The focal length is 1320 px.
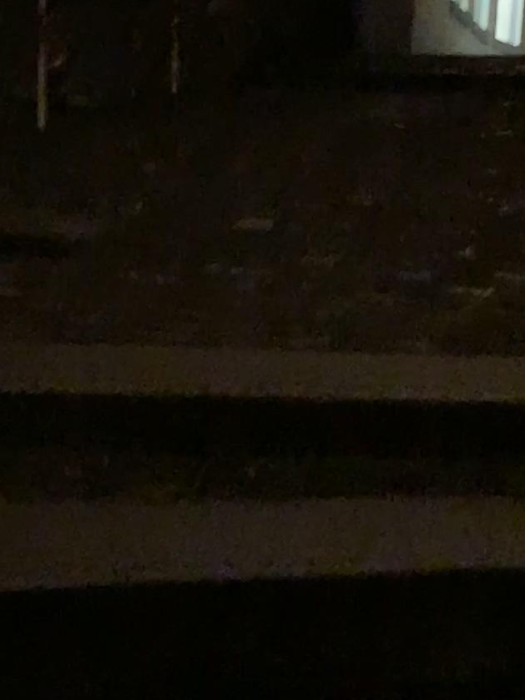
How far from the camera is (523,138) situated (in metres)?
4.68

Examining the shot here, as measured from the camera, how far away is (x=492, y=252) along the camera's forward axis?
3157 millimetres

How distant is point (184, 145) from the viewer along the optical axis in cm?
444

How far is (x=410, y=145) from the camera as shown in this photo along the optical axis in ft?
14.9

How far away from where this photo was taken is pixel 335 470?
185 cm

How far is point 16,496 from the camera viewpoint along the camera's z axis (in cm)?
168

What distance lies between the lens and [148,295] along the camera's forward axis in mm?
2665

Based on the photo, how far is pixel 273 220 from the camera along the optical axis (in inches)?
134
